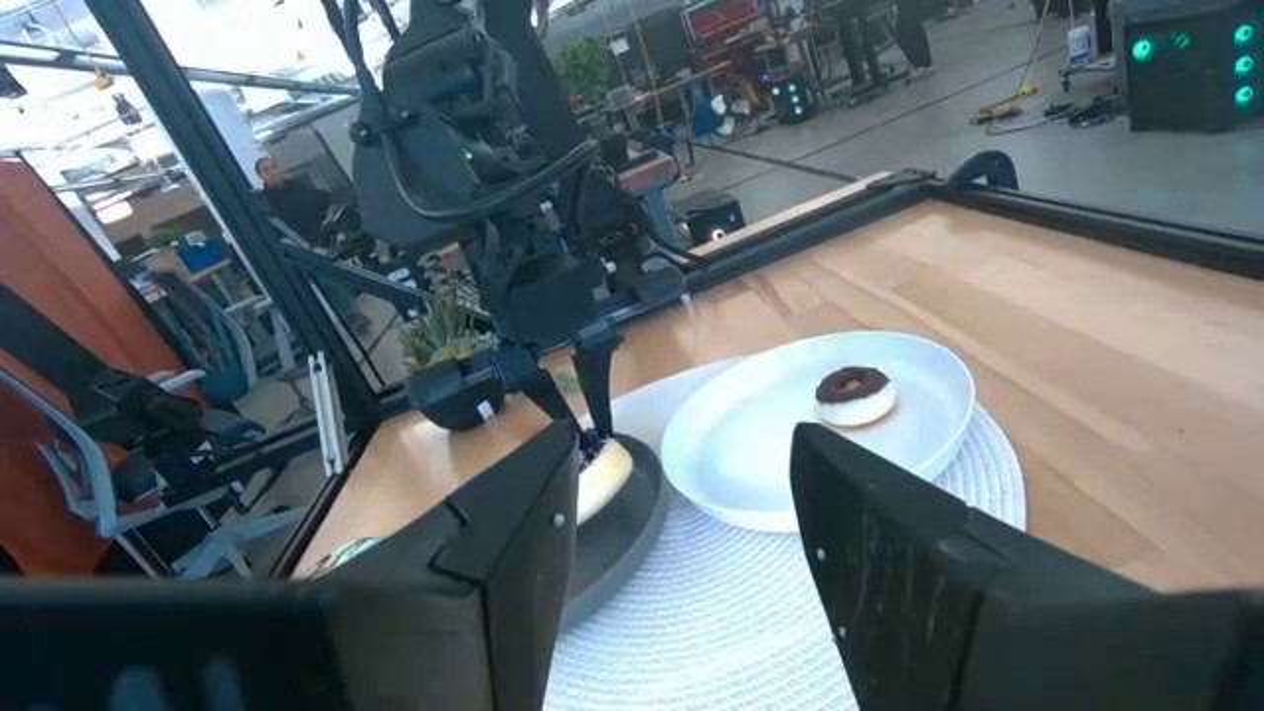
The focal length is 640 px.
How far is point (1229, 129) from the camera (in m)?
2.621
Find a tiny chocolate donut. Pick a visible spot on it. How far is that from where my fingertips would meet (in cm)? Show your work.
Where the fingertips would meet: at (694, 462), depth: about 10.9 cm
Tiny chocolate donut: at (850, 384), depth: about 41.0 cm
Forward = object depth - fingertip depth = 41.0 - 10.9 = 30.1 cm
Right of the fingertips: about 12.9 cm
Down from the fingertips: about 0.1 cm
Total distance = sqrt(forward^2 + right^2 + down^2) = sqrt(30.1^2 + 12.9^2 + 0.1^2) = 32.7 cm
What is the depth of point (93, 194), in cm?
344.9
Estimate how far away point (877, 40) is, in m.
4.508
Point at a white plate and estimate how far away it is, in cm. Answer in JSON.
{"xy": [725, 441], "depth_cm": 44.4}
